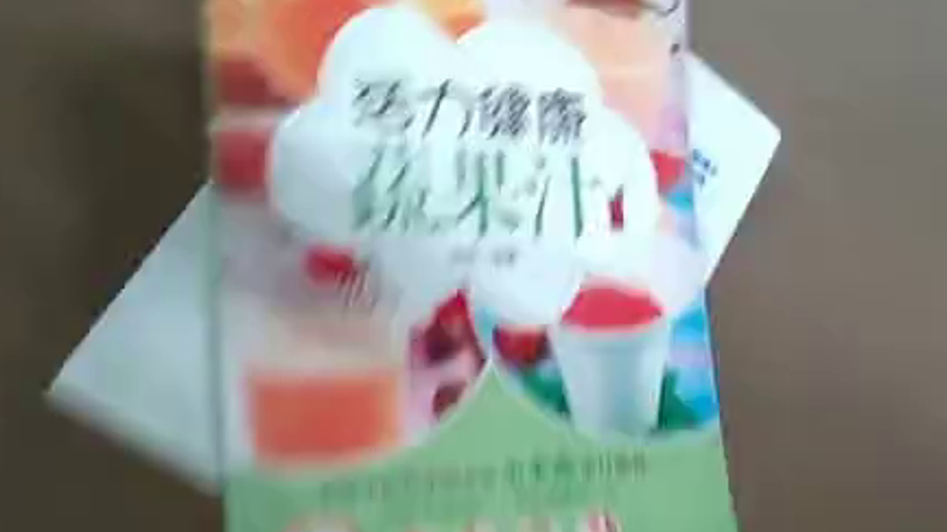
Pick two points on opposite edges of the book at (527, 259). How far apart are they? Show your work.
Real size ≈ 17.7 cm
Edges: (215, 290), (700, 242)
Size in pixels = sqrt((700 - 215)^2 + (290 - 242)^2) = 487 px
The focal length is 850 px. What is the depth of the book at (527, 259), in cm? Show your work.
Distance from the camera = focal length * real size / size in pixels = 850 * 17.7 / 487 = 30.9 cm
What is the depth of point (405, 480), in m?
0.269
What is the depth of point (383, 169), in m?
0.281
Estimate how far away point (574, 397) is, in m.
0.296
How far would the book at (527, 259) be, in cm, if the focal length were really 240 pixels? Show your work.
Distance from the camera = focal length * real size / size in pixels = 240 * 17.7 / 487 = 8.7 cm
